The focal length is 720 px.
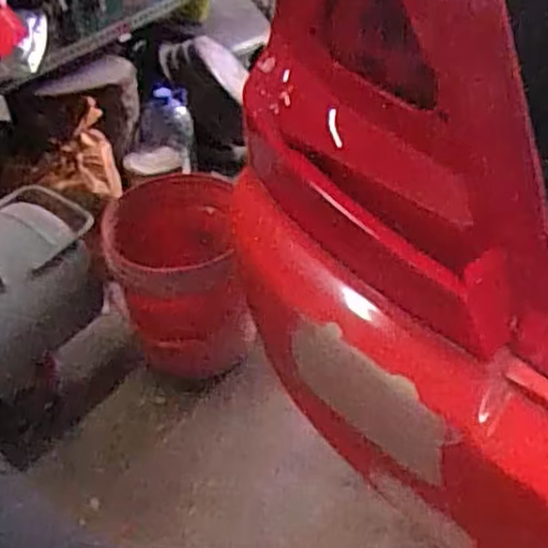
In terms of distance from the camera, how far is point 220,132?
2.213m

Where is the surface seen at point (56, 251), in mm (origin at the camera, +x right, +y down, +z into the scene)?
(-435, -50, 1496)

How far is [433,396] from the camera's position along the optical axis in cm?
61.8

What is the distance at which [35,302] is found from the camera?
1.443m

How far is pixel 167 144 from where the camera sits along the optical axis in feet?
6.602

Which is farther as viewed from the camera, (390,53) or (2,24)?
(2,24)

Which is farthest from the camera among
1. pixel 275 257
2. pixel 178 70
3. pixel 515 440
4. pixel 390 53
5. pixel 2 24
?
pixel 178 70

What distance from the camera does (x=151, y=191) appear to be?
1.750 metres

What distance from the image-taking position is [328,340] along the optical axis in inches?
26.33

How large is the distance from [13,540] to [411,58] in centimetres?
50.3

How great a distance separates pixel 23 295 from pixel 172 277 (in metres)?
0.285

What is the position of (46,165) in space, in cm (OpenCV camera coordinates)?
(-54.8, -26.6, 178.1)

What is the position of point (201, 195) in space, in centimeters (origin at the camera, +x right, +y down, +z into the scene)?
(-16.9, -18.6, 170.4)

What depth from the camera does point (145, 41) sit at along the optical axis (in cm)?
267.9

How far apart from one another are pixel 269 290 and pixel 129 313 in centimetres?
88.4

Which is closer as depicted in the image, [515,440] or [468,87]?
[515,440]

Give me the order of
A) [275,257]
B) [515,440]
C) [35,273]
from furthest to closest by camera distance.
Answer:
[35,273], [275,257], [515,440]

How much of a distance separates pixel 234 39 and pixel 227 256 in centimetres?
164.9

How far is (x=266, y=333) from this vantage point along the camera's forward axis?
0.824 meters

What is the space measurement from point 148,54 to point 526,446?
2.475 meters

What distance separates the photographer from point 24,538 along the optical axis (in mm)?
303

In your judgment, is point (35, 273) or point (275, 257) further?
point (35, 273)

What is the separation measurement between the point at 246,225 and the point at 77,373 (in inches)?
37.72
